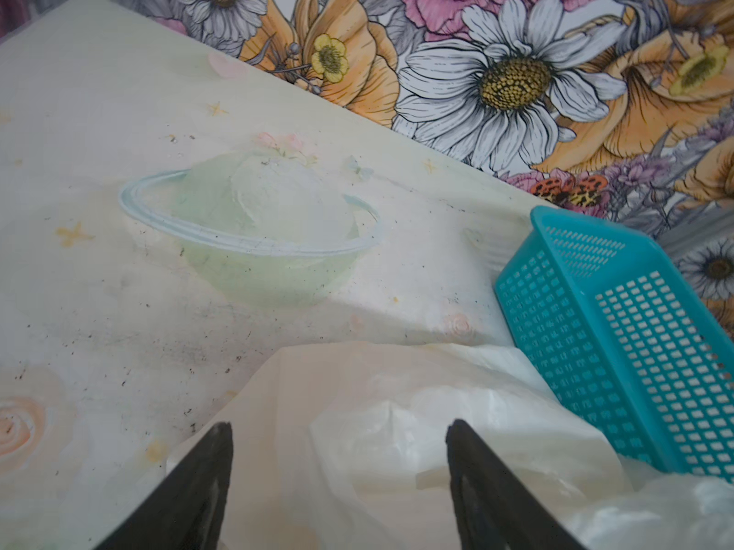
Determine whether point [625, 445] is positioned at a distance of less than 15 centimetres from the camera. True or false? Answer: False.
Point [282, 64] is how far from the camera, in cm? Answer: 47.1 centimetres.
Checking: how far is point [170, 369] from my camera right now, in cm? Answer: 21.9 centimetres.
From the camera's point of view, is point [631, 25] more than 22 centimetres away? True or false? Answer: True.
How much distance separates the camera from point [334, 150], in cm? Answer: 43.0 centimetres.
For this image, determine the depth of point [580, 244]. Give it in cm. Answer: 43.6 centimetres.
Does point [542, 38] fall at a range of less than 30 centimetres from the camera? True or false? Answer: False.
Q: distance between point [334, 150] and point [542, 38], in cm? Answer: 33.1 centimetres.
